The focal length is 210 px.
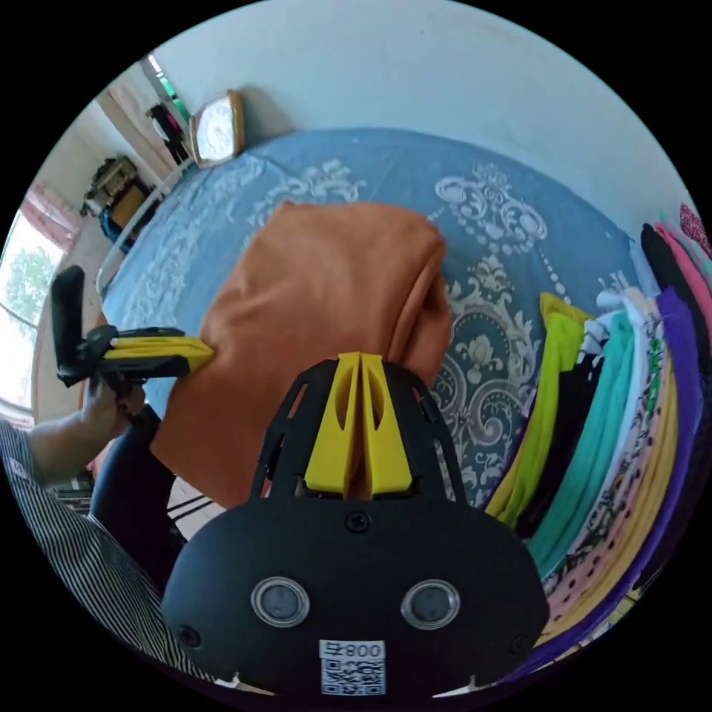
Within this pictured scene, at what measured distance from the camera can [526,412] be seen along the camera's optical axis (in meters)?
0.259

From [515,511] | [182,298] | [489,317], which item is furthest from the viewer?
[182,298]

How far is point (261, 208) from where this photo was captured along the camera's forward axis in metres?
0.483

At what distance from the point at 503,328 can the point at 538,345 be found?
0.080 meters

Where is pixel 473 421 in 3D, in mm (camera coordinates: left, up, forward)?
(-172, -91, 278)

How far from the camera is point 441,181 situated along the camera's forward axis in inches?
15.98

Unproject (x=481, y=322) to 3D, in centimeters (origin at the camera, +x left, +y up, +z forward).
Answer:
(-20.4, 6.3, 30.8)

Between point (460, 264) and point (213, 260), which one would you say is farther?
point (213, 260)

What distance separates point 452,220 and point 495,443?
0.446m

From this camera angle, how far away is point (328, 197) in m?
0.444

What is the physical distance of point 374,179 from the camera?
17.26 inches

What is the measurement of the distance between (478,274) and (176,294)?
2.547 feet

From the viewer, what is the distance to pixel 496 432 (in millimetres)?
268

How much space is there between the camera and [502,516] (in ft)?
0.640

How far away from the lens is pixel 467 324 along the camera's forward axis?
1.026 ft

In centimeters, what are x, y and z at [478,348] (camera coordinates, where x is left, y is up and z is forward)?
(-19.2, 2.0, 30.2)

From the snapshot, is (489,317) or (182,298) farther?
(182,298)

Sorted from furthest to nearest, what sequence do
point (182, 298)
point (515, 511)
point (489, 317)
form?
point (182, 298) > point (489, 317) > point (515, 511)

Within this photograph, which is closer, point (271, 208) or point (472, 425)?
point (472, 425)

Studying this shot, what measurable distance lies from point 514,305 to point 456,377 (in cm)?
18.3

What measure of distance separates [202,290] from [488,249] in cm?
68.2

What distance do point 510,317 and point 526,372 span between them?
0.100 metres

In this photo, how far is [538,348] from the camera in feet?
0.933
